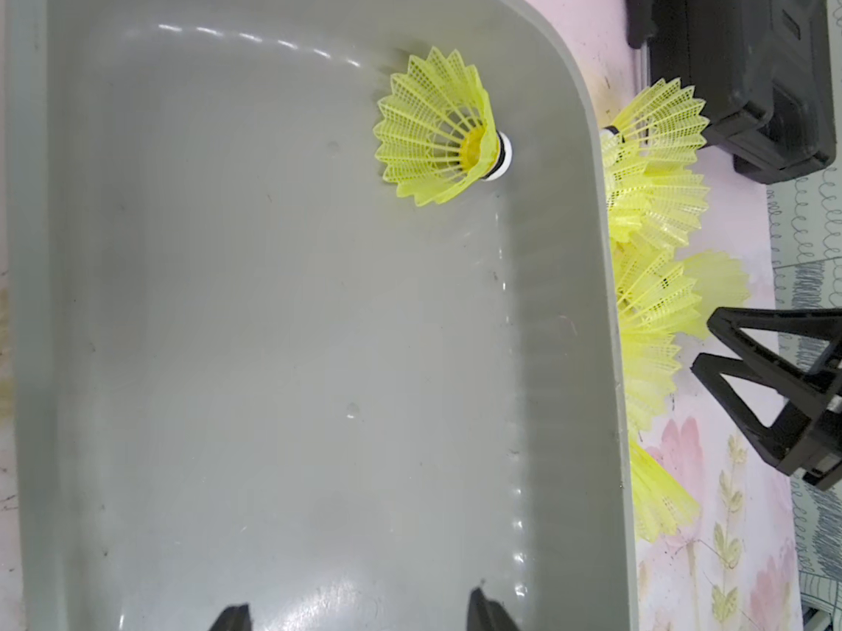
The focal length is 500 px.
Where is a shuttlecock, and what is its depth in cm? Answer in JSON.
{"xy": [443, 149], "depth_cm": 24.7}
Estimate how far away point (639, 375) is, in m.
0.28
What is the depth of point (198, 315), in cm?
19.8
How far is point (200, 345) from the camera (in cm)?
19.9
